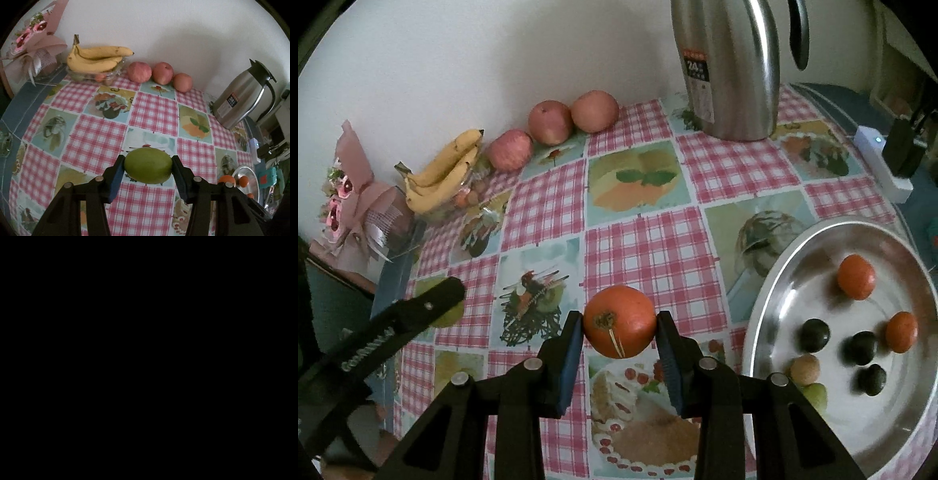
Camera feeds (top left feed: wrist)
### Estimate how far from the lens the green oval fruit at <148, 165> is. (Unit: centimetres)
9.7 cm

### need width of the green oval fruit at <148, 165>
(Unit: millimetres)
48 mm

